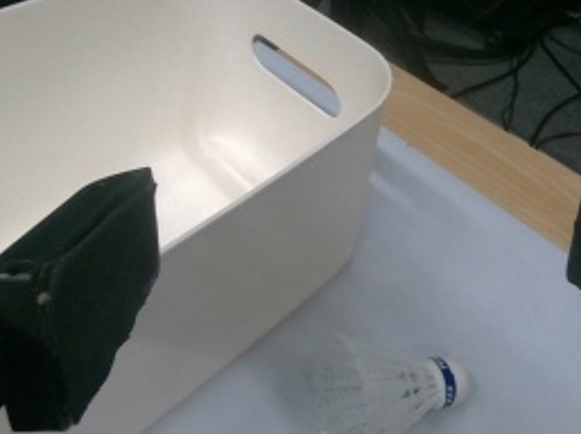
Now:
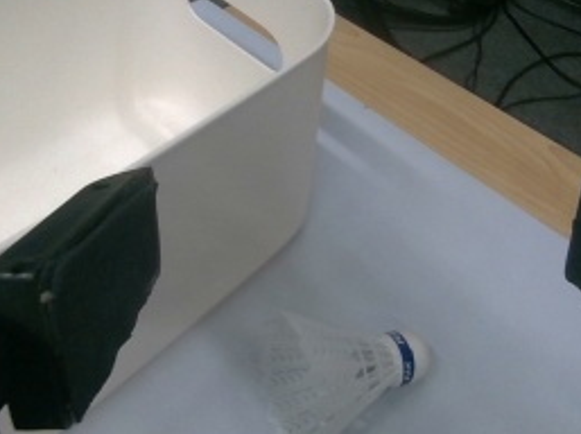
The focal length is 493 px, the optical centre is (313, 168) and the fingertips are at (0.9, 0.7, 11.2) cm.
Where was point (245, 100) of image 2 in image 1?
[317, 151]
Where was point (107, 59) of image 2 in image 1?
[178, 101]
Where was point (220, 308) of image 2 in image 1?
[276, 330]
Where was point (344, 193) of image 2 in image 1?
[390, 228]
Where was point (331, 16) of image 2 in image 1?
[389, 78]
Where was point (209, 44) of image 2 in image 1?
[271, 90]
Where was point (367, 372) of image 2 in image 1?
[413, 392]
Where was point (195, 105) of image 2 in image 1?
[255, 142]
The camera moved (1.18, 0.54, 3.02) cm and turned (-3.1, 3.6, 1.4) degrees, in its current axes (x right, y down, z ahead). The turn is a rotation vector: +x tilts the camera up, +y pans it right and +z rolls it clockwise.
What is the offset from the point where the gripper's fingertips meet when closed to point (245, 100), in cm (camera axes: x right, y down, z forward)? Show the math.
Same point in image 1: (317, 151)
Lens distortion: small
Corrected for the turn = (317, 151) rotated by (3.1, -3.6, -1.4) degrees = (285, 124)
Shift in x = 285 − 245 = 40 px
Pixels from centre = 285 − 313 = -28 px
Depth = (focal length × move right − pixels from centre × move ahead) ÷ shift = (493 × 1.18 − (-28) × 3.02) ÷ 40 = (581.74 − (-84.56)) ÷ 40 = 666.3 ÷ 40 = 16.7 cm
Right of the camera = (x − centre x) × depth ÷ focal length = (245 − 313) × 16.7 ÷ 493 = -2.3 cm
Down from the camera = (y − centre y) × depth ÷ focal length = (100 − 168) × 16.7 ÷ 493 = -2.3 cm
Offset = (right, down, depth) − fingertips = (-2.3, -2.3, 16.7) − (0.9, 0.7, 11.2) = (-3.2, -3.0, 5.5) cm
Between the fingers? no
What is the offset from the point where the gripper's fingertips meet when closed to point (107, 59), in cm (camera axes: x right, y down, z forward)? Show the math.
Same point in image 1: (178, 101)
Lens distortion: small
Corrected for the turn = (178, 101) rotated by (3.1, -3.6, -1.4) degrees = (141, 76)
Shift in x = 141 − 107 = 34 px
Pixels from centre = 141 − 313 = -172 px
Depth = (focal length × move right − pixels from centre × move ahead) ÷ shift = (493 × 1.18 − (-172) × 3.02) ÷ 34 = (581.74 − (-519.44)) ÷ 34 = 1101.18 ÷ 34 = 32.4 cm
Right of the camera = (x − centre x) × depth ÷ focal length = (107 − 313) × 32.4 ÷ 493 = -13.5 cm
Down from the camera = (y − centre y) × depth ÷ focal length = (59 − 168) × 32.4 ÷ 493 = -7.2 cm
Offset = (right, down, depth) − fingertips = (-13.5, -7.2, 32.4) − (0.9, 0.7, 11.2) = (-14.4, -7.9, 21.2) cm
Between the fingers? no
